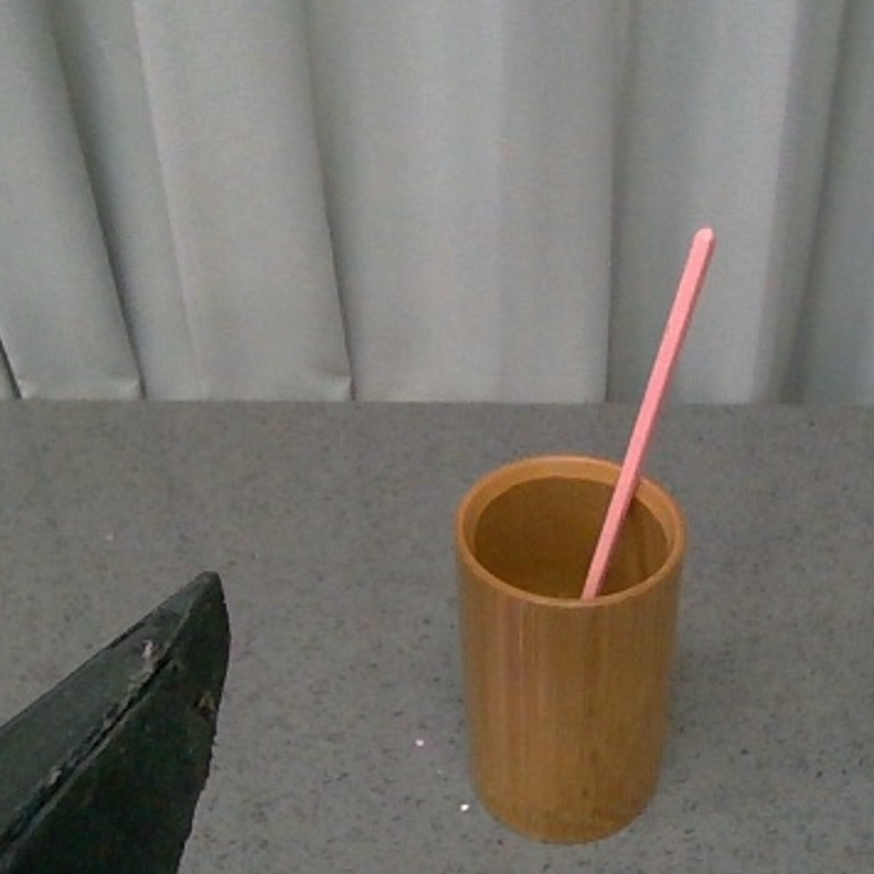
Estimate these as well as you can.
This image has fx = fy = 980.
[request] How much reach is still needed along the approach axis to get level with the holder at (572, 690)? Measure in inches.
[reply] 6.4 in
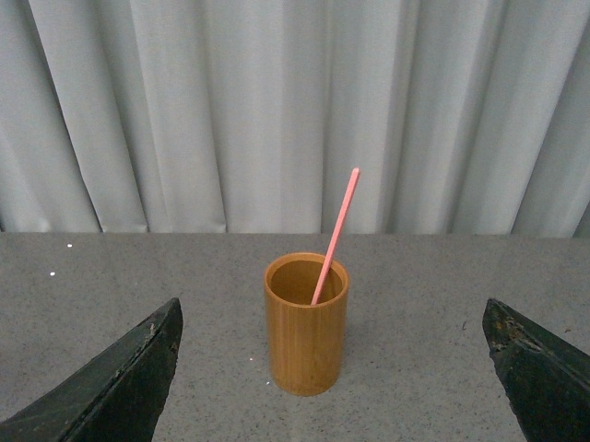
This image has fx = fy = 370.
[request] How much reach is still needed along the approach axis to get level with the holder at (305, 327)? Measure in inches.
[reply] 6.5 in
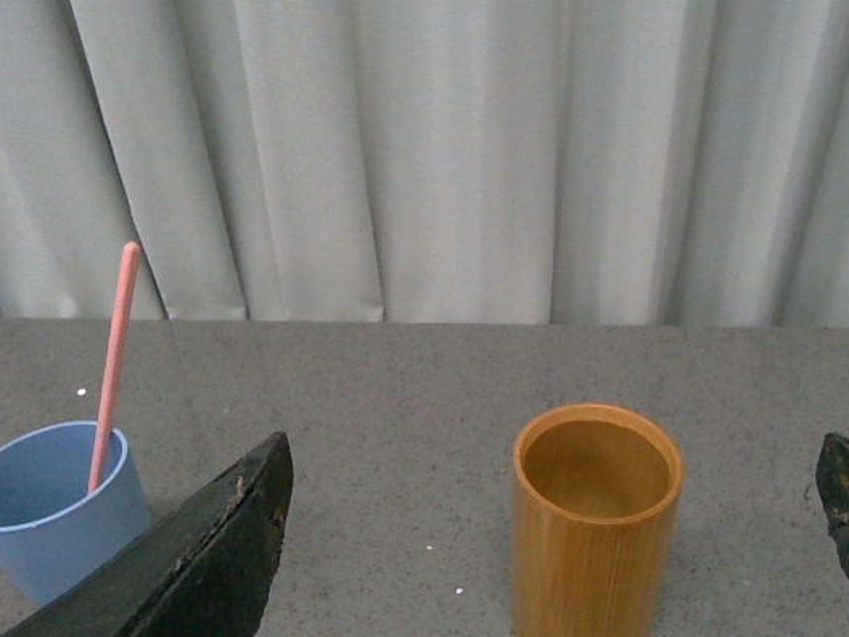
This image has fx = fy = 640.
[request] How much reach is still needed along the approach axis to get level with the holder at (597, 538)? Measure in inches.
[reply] 4.8 in
